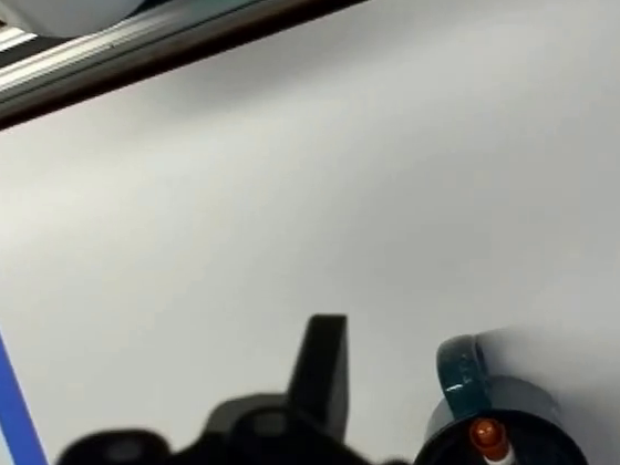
<question>Is the spot at pixel (308, 410) further away from the camera than the white table at (525, 162)?</question>
<answer>no</answer>
<question>How far back from the lens is the mug at (465, 382)? Measure in centimeters. Reply in plain English.</question>
<answer>The mug at (465, 382) is at a depth of 45 cm.</answer>
<question>How distant is the mug at (465, 382) from the white table at (525, 162)? Measure in centimeters. Reply in plain English.</question>
<answer>The vector from the white table at (525, 162) to the mug at (465, 382) has a length of 15 cm.</answer>
<question>Checking: how far is the spot at pixel (462, 23) from my camera right now? Measure in centimeters. Reply in plain English.</question>
<answer>Along the camera's viewing axis, the spot at pixel (462, 23) is 51 cm out.</answer>
<question>What depth would a depth sensor at the camera report for the spot at pixel (601, 266)? Measure in centimeters. Reply in plain English.</question>
<answer>The spot at pixel (601, 266) sits 50 cm from the camera.</answer>
<question>I need to know which of the spot at pixel (433, 434) and the spot at pixel (452, 302) is farther from the camera. Reply in plain English.</question>
<answer>Comparing the spot at pixel (433, 434) with the spot at pixel (452, 302), the object at greater depth is the spot at pixel (452, 302).</answer>
<question>Give me the depth of the spot at pixel (444, 113). Measure in centimeters. Reply in plain English.</question>
<answer>The spot at pixel (444, 113) lies at roughly 52 cm from the camera.</answer>
